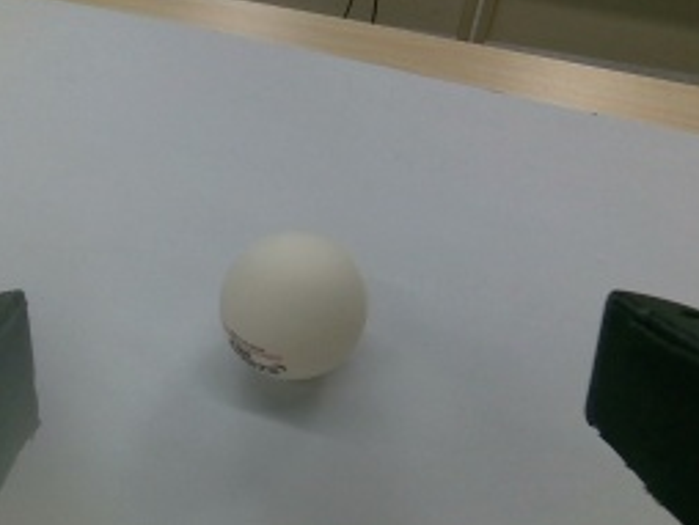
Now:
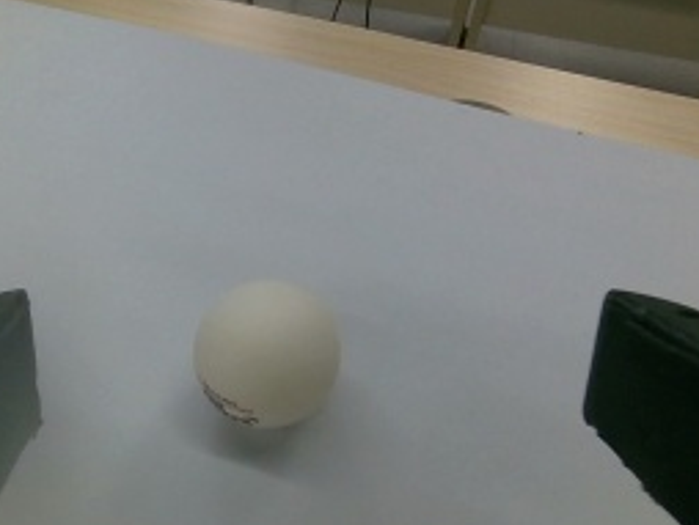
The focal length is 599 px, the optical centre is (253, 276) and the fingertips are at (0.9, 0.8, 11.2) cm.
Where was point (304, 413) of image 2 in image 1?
[331, 364]
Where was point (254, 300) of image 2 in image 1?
[282, 252]
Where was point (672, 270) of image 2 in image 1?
[682, 247]
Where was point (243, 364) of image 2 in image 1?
[273, 309]
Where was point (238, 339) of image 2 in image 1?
[267, 286]
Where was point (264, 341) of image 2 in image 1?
[293, 286]
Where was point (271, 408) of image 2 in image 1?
[298, 356]
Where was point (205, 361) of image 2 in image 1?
[232, 309]
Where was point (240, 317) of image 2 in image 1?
[269, 267]
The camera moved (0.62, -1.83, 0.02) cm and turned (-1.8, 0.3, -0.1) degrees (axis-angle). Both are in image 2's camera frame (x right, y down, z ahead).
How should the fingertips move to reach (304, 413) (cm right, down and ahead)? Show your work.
Match in image 1: (331, 364)
Lens distortion: small
With the camera's turn undone = (331, 364) rotated by (1.8, -0.3, 0.1) degrees = (327, 345)
Shift in y = 345 - 413 = -68 px
Pixels from centre = 345 - 276 = 69 px
Depth = (focal length · move down - pixels from centre · move ahead) / shift = (599 · (-1.83) - 69 · 0.02) / (-68) = (-1096.17 - 1.38) / (-68) = -1097.55 / (-68) = 16.1 cm
Right of the camera = (x - centre x) · depth / focal length = (304 - 253) · 16.1 / 599 = 1.4 cm
Down from the camera = (y - centre y) · depth / focal length = (413 - 276) · 16.1 / 599 = 3.7 cm
From the fingertips = (right, down, depth) - fingertips = (1.4, 3.7, 16.1) - (0.9, 0.8, 11.2) = (0.5, 2.9, 4.9) cm
Between the fingers? no
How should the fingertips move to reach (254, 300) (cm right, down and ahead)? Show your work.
Match in image 1: (282, 252)
Lens distortion: small
With the camera's turn undone = (282, 252) rotated by (1.8, -0.3, 0.1) degrees = (279, 233)
Shift in y = 233 - 300 = -67 px
Pixels from centre = 233 - 276 = -43 px
Depth = (focal length · move down - pixels from centre · move ahead) / shift = (599 · (-1.83) - (-43) · 0.02) / (-67) = (-1096.17 - (-0.86)) / (-67) = -1095.31 / (-67) = 16.3 cm
Right of the camera = (x - centre x) · depth / focal length = (254 - 253) · 16.3 / 599 = 0.0 cm
Down from the camera = (y - centre y) · depth / focal length = (300 - 276) · 16.3 / 599 = 0.7 cm
From the fingertips = (right, down, depth) - fingertips = (0.0, 0.7, 16.3) - (0.9, 0.8, 11.2) = (-0.9, -0.1, 5.1) cm
Between the fingers? no
